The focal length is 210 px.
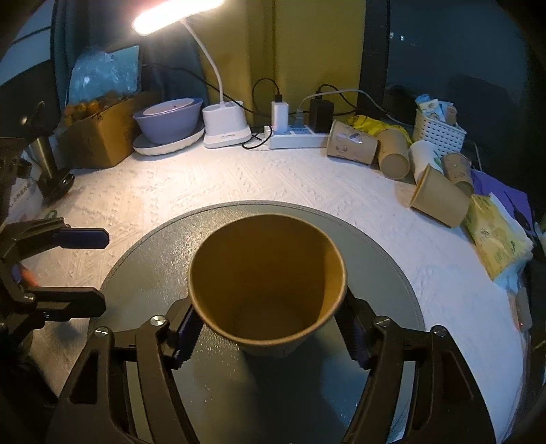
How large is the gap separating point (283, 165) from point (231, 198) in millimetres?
115

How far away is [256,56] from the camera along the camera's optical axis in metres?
0.343

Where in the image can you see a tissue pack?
(495, 236)

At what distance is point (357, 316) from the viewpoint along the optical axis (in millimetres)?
78

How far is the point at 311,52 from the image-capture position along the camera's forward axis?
0.328 meters

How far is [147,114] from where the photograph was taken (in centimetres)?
37.8

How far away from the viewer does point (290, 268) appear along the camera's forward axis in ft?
0.431

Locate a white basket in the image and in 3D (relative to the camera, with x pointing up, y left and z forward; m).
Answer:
(437, 126), at (0.183, -0.319, 0.272)

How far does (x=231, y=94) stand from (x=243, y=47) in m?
0.119

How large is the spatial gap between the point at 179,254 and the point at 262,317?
10.3 cm

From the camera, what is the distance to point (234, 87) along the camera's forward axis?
392 millimetres

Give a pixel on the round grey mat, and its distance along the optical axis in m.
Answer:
(392,273), 0.177 m

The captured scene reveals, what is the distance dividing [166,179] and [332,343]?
32.6 centimetres

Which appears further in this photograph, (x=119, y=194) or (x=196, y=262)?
(x=119, y=194)

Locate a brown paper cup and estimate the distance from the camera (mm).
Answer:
(266, 287), 147 mm

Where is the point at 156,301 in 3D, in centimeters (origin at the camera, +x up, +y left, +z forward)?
(-6.9, 10.0, 15.2)

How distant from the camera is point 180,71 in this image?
37.3cm

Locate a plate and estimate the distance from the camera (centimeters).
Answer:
(170, 148), 37.3 centimeters

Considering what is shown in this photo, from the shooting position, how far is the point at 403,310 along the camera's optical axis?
148 millimetres

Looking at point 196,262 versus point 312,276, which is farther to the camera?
point 312,276

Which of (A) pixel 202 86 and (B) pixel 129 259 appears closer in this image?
(B) pixel 129 259

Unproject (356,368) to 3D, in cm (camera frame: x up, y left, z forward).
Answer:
(-10.8, -6.4, 11.7)
